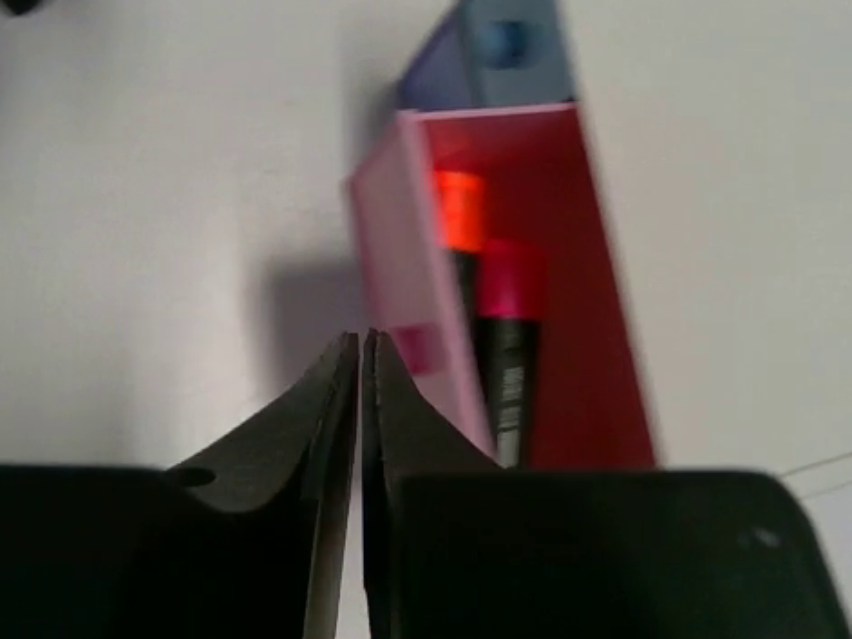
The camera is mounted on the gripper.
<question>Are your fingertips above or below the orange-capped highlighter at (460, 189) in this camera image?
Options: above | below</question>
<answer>below</answer>
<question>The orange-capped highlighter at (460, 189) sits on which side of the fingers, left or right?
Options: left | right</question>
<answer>right</answer>
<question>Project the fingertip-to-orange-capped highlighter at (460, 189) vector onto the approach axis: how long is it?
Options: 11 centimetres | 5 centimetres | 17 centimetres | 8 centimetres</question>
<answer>11 centimetres</answer>
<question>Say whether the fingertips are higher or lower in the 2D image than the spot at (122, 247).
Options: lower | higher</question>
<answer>lower</answer>
